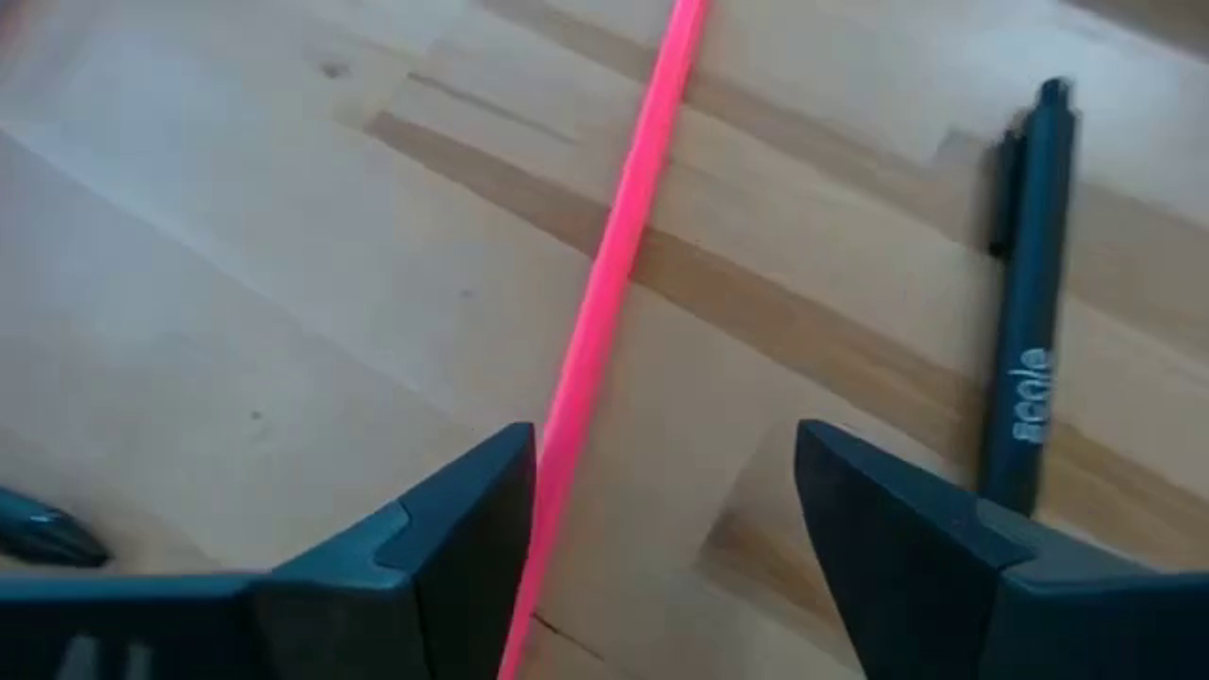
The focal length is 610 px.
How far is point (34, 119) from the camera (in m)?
0.149
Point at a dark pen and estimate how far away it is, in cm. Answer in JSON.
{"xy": [48, 539], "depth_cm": 11.6}
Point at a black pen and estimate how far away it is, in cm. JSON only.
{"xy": [1039, 148], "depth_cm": 13.4}
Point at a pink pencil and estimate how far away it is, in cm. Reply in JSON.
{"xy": [590, 348], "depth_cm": 12.8}
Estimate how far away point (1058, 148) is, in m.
0.133
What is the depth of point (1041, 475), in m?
0.120
